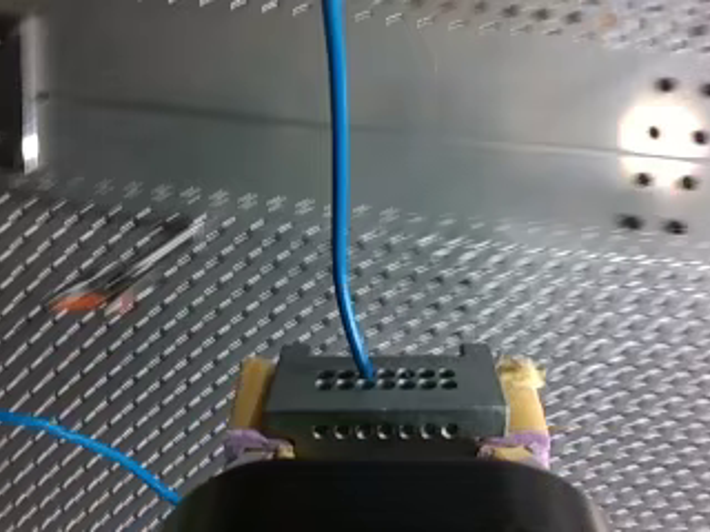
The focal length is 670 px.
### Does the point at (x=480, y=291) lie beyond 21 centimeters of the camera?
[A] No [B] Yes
B

